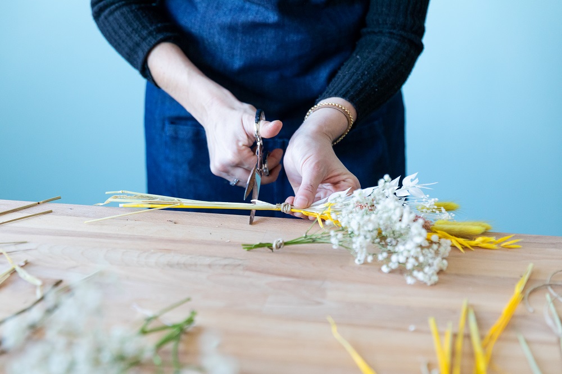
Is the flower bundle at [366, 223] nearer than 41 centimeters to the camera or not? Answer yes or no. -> no
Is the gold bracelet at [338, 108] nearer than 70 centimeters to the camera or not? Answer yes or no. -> no
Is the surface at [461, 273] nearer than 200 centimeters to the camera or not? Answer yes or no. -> yes
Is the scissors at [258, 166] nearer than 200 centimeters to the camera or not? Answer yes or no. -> yes
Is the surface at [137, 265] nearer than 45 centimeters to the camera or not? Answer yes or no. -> no
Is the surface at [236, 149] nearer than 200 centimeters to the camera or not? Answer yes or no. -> yes
